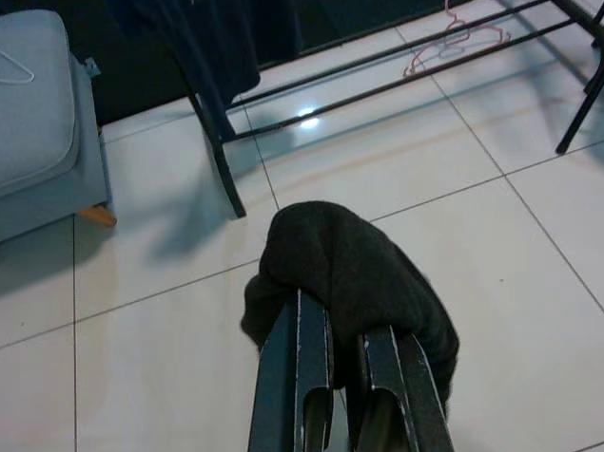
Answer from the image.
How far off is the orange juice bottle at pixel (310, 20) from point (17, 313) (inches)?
Not in the image.
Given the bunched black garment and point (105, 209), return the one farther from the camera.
point (105, 209)
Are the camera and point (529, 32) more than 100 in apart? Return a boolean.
False
